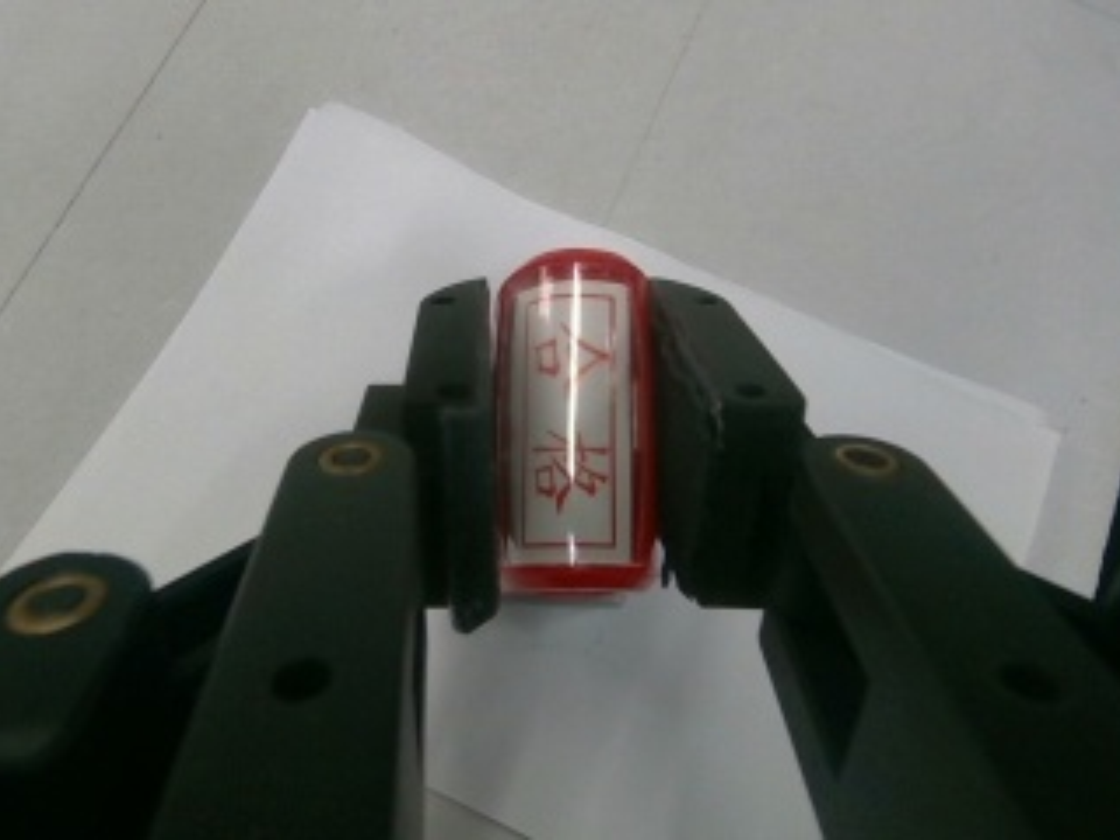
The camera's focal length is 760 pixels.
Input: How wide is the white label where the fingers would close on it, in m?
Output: 0.016 m
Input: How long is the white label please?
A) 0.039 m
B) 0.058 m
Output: A
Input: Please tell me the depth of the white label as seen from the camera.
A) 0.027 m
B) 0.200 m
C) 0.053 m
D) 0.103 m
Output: D
